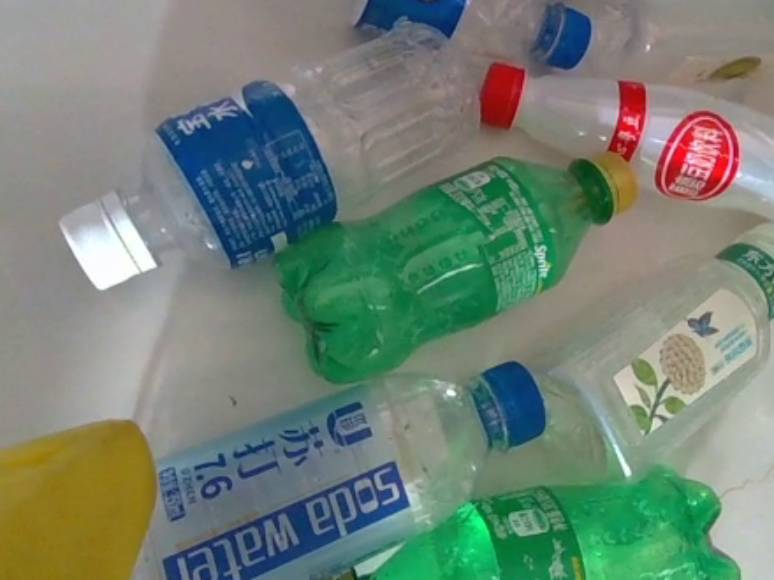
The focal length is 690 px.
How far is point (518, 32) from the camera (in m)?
0.331
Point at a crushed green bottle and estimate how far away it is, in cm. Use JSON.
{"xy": [618, 551], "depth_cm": 24.5}
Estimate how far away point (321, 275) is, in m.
0.252
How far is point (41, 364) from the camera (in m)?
0.257
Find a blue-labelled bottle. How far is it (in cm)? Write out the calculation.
Pixel: (266, 162)
Edge pixels: (72, 250), (474, 75)
Size in the image = sqrt((474 - 72)^2 + (250 - 75)^2) = 438 px
Real size: about 16.9 cm
Depth = focal length * real size / size in the image = 690 * 16.9 / 438 = 26.6 cm
